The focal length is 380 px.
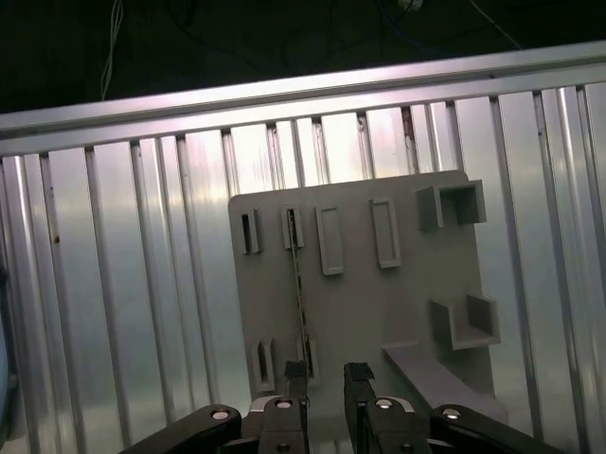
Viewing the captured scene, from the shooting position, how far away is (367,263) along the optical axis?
1.039 ft

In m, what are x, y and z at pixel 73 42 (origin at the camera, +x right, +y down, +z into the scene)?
(-0.699, -0.585, 1.136)

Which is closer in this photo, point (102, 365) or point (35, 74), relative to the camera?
point (102, 365)

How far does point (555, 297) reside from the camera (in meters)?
0.328

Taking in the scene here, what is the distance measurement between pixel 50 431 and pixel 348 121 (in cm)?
37.3

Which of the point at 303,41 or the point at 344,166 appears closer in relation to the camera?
the point at 344,166

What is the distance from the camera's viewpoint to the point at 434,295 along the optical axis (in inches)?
12.52

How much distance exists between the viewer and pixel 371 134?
1.071 ft

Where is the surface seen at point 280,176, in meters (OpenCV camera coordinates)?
(-0.018, -0.049, 0.327)

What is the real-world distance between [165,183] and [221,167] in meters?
0.050

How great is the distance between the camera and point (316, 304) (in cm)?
31.6

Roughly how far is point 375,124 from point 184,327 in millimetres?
242

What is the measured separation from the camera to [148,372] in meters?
0.322

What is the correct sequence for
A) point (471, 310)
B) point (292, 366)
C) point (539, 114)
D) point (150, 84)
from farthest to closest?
point (150, 84) > point (539, 114) > point (471, 310) > point (292, 366)

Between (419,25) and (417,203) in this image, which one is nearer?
(417,203)

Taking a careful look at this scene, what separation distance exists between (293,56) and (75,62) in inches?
26.24

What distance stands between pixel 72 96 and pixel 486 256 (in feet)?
4.121

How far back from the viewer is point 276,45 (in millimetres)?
1133

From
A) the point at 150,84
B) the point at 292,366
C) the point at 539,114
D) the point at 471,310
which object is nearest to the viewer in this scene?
the point at 292,366

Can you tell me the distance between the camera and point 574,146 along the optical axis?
33.0cm

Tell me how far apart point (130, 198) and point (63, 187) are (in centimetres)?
5.9

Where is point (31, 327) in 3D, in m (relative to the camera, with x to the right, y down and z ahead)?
(-0.233, 0.082, 0.320)

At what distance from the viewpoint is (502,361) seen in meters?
0.326
